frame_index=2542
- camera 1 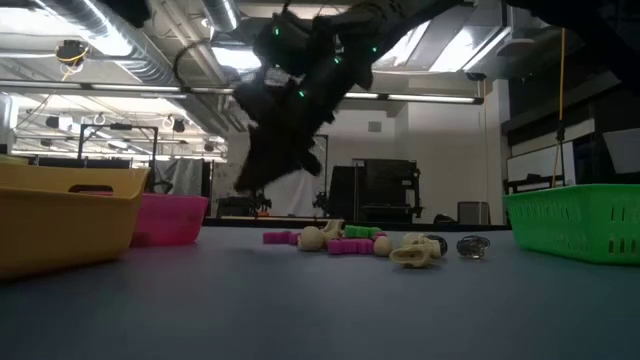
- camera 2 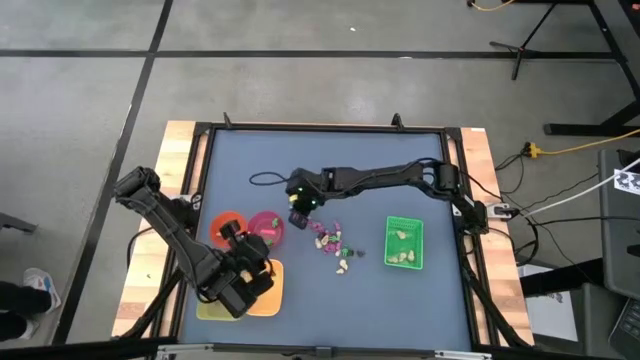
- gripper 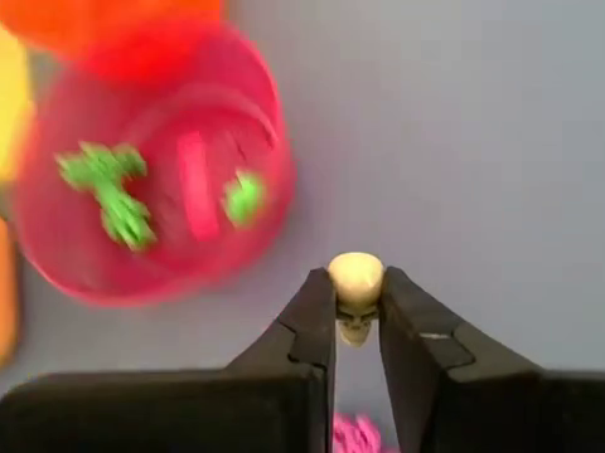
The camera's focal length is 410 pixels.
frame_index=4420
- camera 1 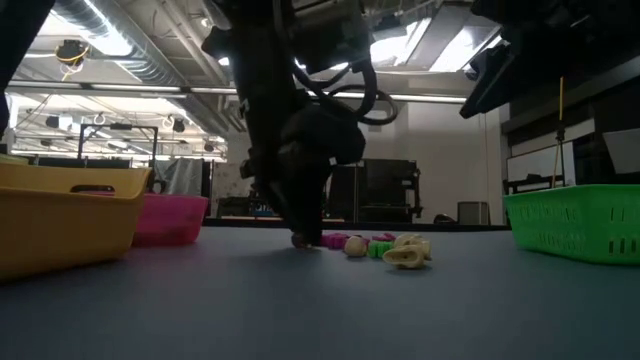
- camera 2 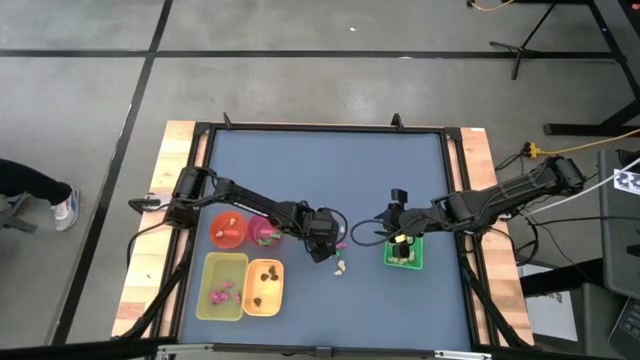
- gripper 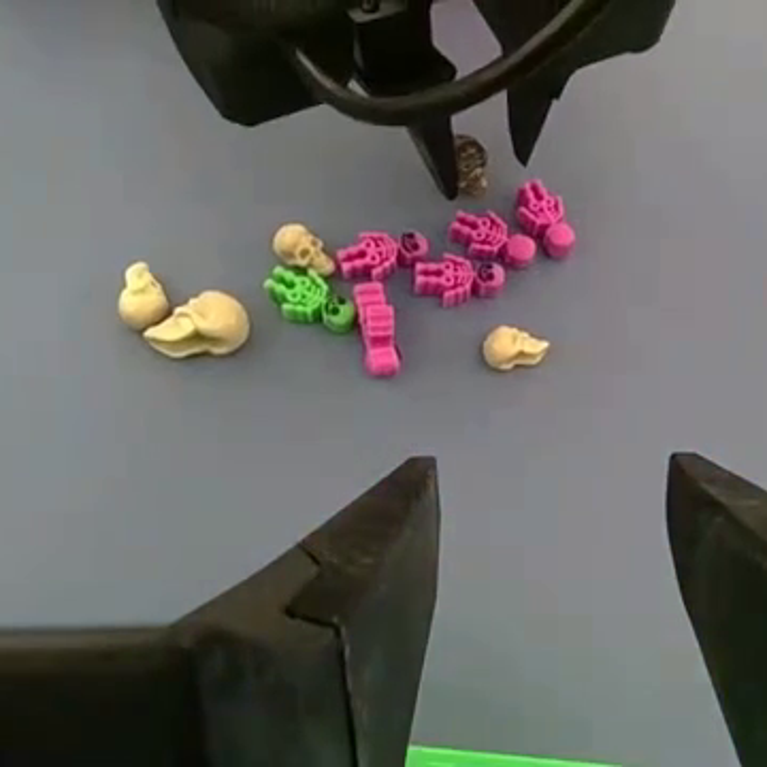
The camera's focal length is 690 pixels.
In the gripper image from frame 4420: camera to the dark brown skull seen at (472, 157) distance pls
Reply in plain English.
It's roughly 28.4 cm from the lens.
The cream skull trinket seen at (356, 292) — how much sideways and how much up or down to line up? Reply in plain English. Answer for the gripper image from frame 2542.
Needs 0.1 cm to the left and 0.6 cm up to point at the cream skull trinket seen at (356, 292).
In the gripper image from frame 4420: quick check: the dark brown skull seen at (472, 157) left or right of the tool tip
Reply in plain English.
Hmm, left.
